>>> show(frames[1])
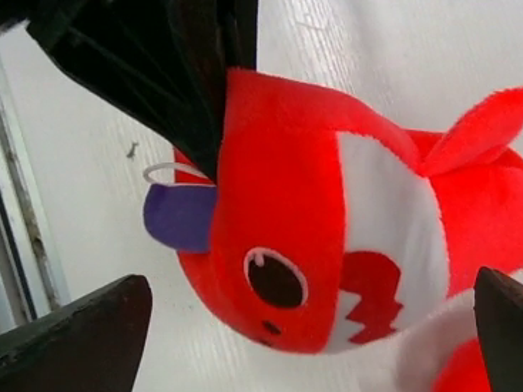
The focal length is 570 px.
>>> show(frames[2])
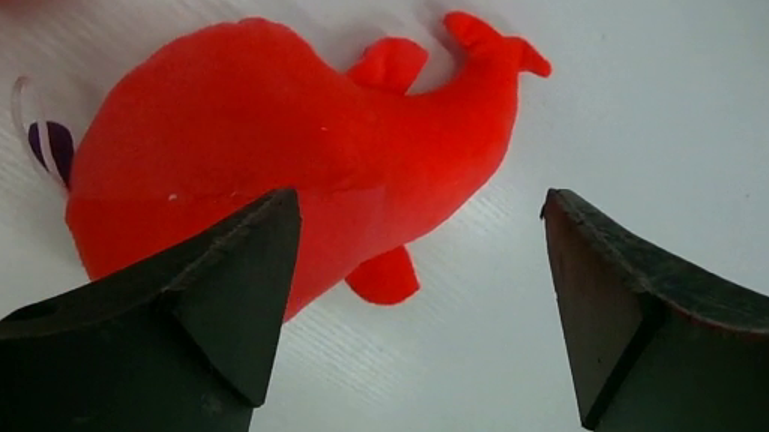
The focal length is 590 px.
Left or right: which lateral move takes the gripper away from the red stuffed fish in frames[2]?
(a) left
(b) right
(b) right

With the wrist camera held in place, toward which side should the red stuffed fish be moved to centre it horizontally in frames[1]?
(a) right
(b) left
(b) left

